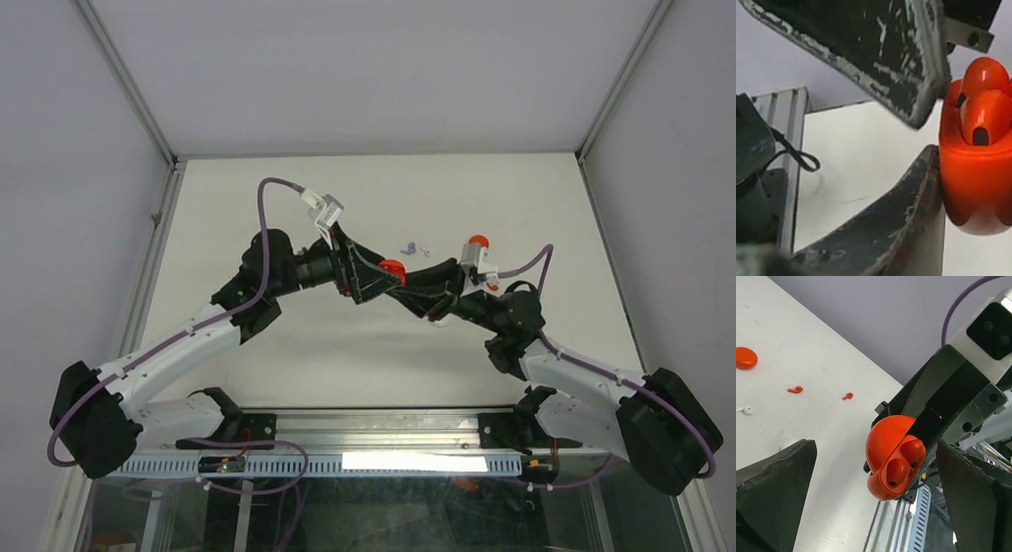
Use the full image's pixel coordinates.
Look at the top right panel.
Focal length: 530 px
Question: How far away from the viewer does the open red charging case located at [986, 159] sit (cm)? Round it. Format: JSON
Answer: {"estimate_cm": 11}

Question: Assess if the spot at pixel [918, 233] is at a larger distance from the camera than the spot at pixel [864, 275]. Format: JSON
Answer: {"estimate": true}

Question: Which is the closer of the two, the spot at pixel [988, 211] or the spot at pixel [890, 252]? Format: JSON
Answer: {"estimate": "spot at pixel [890, 252]"}

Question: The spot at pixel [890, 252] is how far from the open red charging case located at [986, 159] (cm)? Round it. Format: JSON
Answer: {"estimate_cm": 4}

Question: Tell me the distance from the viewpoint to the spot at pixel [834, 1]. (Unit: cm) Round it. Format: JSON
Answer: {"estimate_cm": 14}

